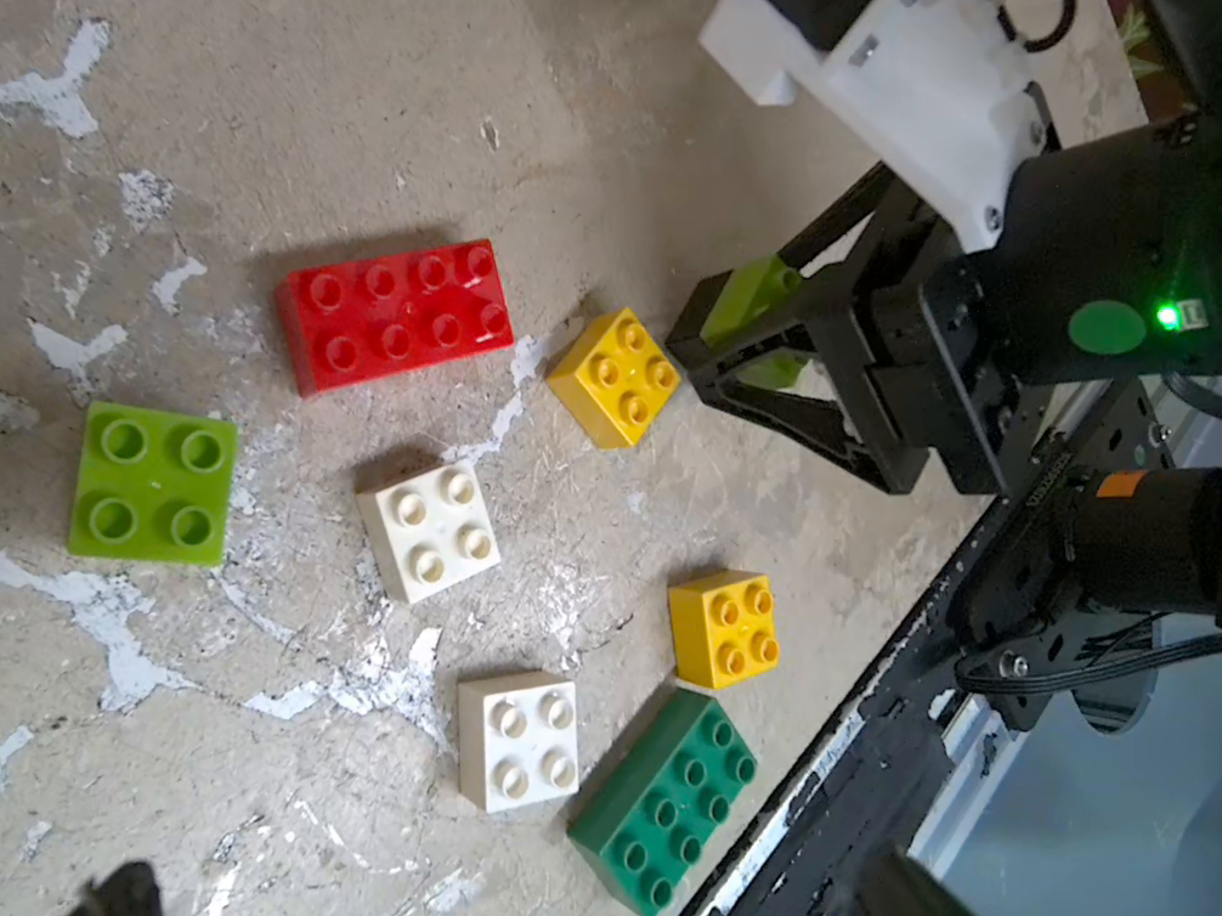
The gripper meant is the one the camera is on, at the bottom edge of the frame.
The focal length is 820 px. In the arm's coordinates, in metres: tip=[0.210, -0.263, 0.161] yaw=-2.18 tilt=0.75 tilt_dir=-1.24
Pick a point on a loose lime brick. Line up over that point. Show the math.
Loose lime brick: pixel (150, 485)
Going straight down, the gripper lands at: (261, 695)
Offset right in the image: about -0.034 m
Offset up in the image: about 0.052 m
Image right, in the arm's axes = (cos(yaw), sin(yaw)) = (cos(-2.18), sin(-2.18)) = (-0.572, -0.820)
Image up, in the arm's axes = (-sin(yaw), cos(yaw)) = (0.820, -0.572)
Move = offset right * image right + offset up * image up = -0.034 * (-0.572, -0.820) + 0.052 * (0.820, -0.572) = (0.062, -0.002) m
Goal = tip + move = (0.210, -0.263) + (0.062, -0.002) = (0.272, -0.265) m
Distance to move = sqrt(0.062^2 + (-0.002)^2) = 0.062 m
Lined up already (within 0.02 m)? 0.062 >= 0.02, so no
